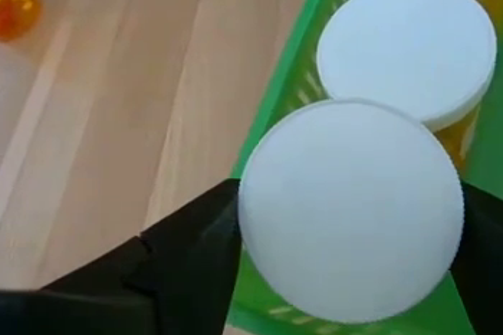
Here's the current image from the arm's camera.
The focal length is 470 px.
* **the white cap at (349, 203) est. width:** 4.4 cm.
